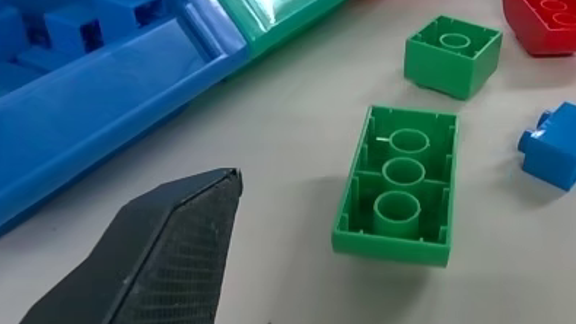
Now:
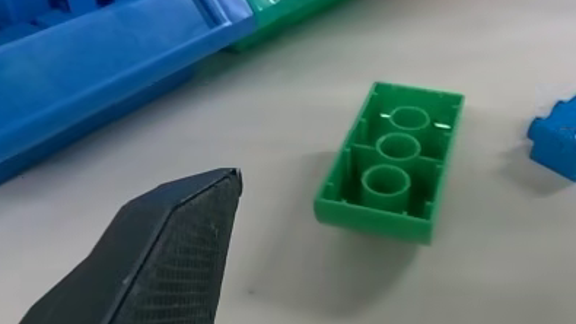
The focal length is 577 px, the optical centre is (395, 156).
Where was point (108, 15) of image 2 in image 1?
[105, 56]
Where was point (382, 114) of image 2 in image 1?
[381, 138]
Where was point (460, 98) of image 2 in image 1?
[454, 118]
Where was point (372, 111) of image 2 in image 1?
[372, 136]
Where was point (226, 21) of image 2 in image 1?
[222, 53]
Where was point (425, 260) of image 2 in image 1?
[437, 282]
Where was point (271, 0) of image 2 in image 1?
[263, 28]
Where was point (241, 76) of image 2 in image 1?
[232, 103]
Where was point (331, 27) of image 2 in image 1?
[315, 47]
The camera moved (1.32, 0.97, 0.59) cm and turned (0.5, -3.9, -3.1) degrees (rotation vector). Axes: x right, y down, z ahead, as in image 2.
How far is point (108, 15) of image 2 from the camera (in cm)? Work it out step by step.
Same point in image 1: (105, 56)
Lens distortion: small
Without the rotation = (105, 56) rotated by (-0.5, 3.9, 3.1) degrees = (158, 50)
Parallax in x = 158 − 108 = 50 px
Pixels from centre = 158 − 395 = -237 px
Depth = (focal length × move right − pixels from centre × move ahead) / parallax = (577 × 1.32 − (-237) × 0.59) / 50 = (761.64 − (-139.83)) / 50 = 901.47 / 50 = 18.0 cm
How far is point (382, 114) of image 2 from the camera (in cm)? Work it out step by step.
Same point in image 1: (381, 138)
Lens distortion: small
Without the rotation = (381, 138) rotated by (-0.5, 3.9, 3.1) degrees = (421, 143)
Parallax in x = 421 − 382 = 39 px
Pixels from centre = 421 − 395 = 26 px
Depth = (focal length × move right − pixels from centre × move ahead) / parallax = (577 × 1.32 − 26 × 0.59) / 39 = (761.64 − 15.34) / 39 = 746.3 / 39 = 19.1 cm
